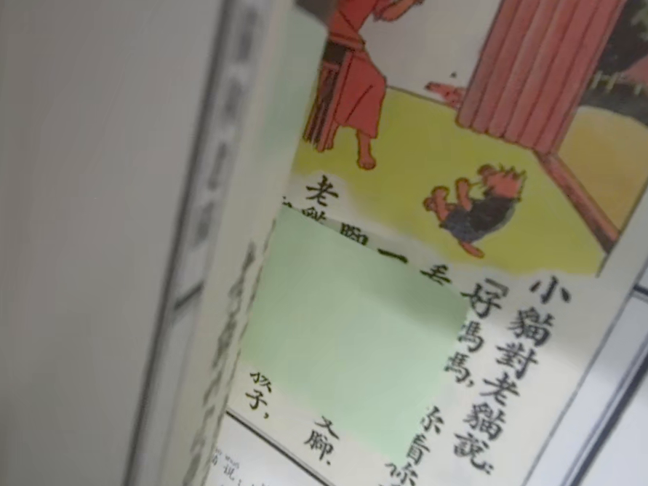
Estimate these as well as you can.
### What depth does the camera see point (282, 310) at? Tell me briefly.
Roughly 155 millimeters.

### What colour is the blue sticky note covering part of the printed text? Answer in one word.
Green

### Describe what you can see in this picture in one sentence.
A tilted, slightly blurry close-up shows a page with a colourful illustration of cat-like characters above vertical Chinese text, partly covered by a pale green square of paper.

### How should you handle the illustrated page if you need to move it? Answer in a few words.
Gently, without creasing or tearing it.

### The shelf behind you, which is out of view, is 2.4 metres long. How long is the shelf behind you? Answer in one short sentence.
The shelf is 2.4 metres long.

